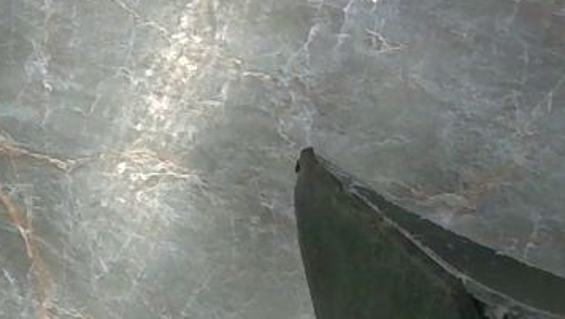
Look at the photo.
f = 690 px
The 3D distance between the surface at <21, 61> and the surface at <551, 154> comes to 6.2 inches.
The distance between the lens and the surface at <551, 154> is 7.4 inches.
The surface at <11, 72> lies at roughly 8.6 inches from the camera.
